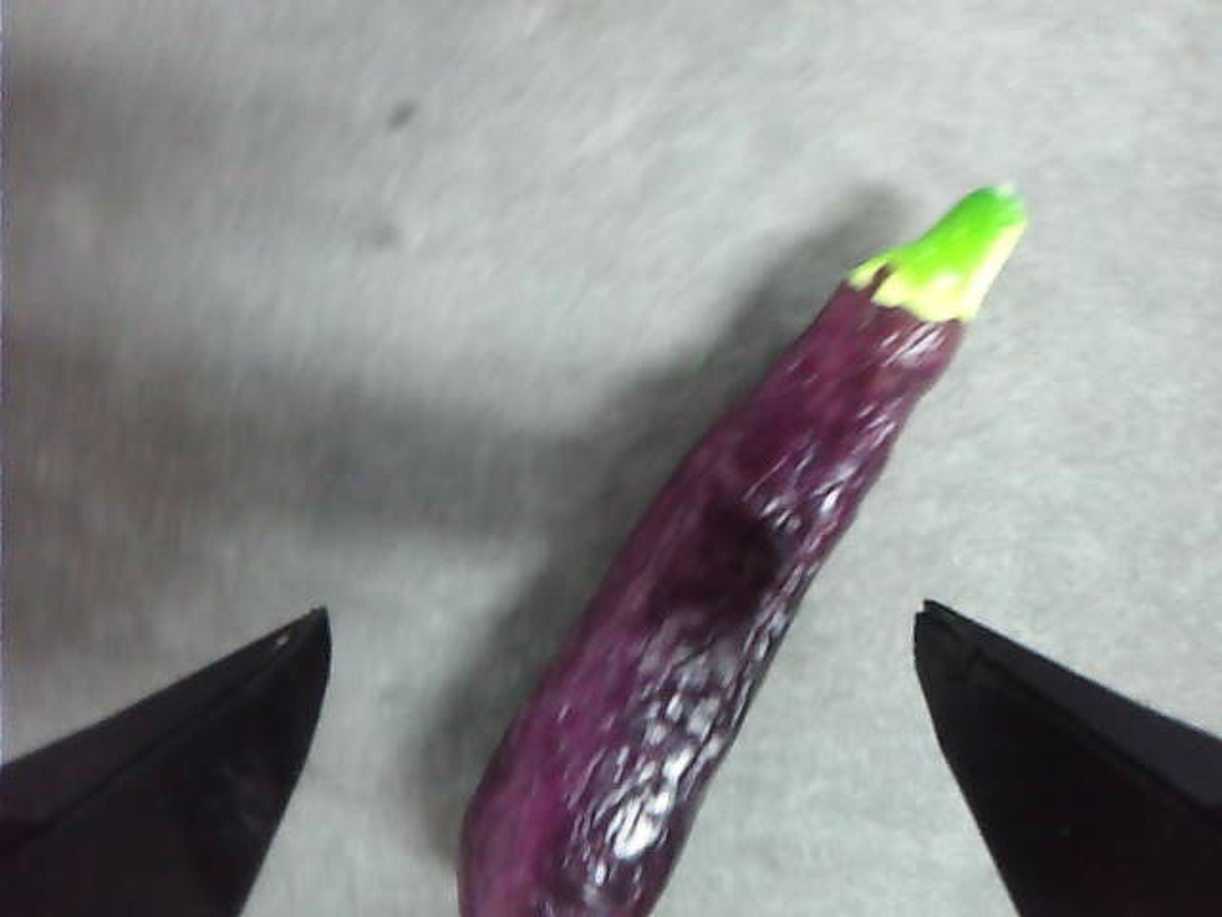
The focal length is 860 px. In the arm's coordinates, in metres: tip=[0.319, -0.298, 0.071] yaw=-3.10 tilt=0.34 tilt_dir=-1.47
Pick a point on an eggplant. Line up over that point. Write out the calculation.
Eggplant: at (716, 614)
Where the gripper would land: (628, 598)
Error right in the picture ≈ 0.016 m
Error up in the picture ≈ -0.003 m
Picture right, in the arm's axes = (cos(yaw), sin(yaw)) = (cos(-3.10), sin(-3.10)) = (-0.999, -0.042)
Picture up, in the arm's axes = (-sin(yaw), cos(yaw)) = (0.042, -0.999)
Move = error right × picture right + error up × picture up = 0.016 × (-0.999, -0.042) + (-0.003) × (0.042, -0.999) = (-0.016, 0.002) m
Target = tip + move = (0.319, -0.298) + (-0.016, 0.002) = (0.303, -0.296) m
Length of the move = √((-0.016)² + 0.002²) = 0.016 m
Lined up before moving (within 0.02 m)? 0.016 < 0.02, so yes
